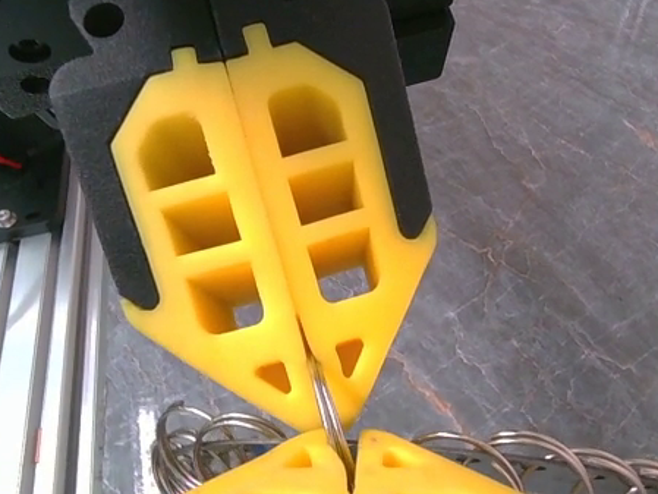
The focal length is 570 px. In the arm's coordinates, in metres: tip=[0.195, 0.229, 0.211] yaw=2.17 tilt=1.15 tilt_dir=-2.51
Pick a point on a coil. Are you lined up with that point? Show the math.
Coil: at (600, 487)
Going straight down, the gripper lands: below the picture
Error right in the picture ~ 0.104 m
Error up in the picture ~ 0.055 m
Picture right, in the arm's axes = (cos(yaw), sin(yaw)) = (cos(2.17), sin(2.17)) = (-0.564, 0.826)
Picture up, in the arm's axes = (-sin(yaw), cos(yaw)) = (-0.826, -0.564)
Move = error right * picture right + error up * picture up = 0.104 * (-0.564, 0.826) + 0.055 * (-0.826, -0.564) = (-0.104, 0.055) m
New position = tip + move = (0.195, 0.229) + (-0.104, 0.055) = (0.091, 0.284) m
Length of the move = sqrt((-0.104)**2 + 0.055**2) = 0.118 m
Lined up (within 0.02 m)? 0.118 >= 0.02, so no
